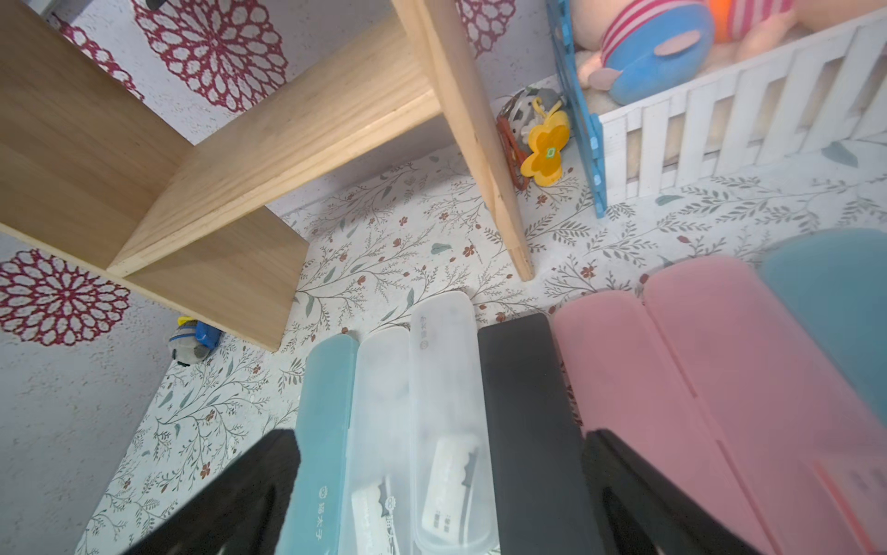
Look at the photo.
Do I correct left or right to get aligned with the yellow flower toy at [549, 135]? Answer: The answer is right.
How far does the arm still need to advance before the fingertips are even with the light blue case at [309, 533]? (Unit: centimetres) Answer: That'd be 9.9 centimetres.
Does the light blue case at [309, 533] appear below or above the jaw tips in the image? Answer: The light blue case at [309, 533] appears below the jaw tips in the image.
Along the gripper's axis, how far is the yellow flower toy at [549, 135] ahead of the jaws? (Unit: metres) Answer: 0.326 metres in the pointing direction.
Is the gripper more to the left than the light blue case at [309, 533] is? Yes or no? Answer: No.
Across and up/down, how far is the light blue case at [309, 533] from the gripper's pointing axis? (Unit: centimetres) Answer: It's 12.7 centimetres left and 25.6 centimetres down in the gripper's frame.
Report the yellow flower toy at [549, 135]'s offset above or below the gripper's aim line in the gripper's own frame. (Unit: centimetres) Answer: Move the gripper 5.9 centimetres up.
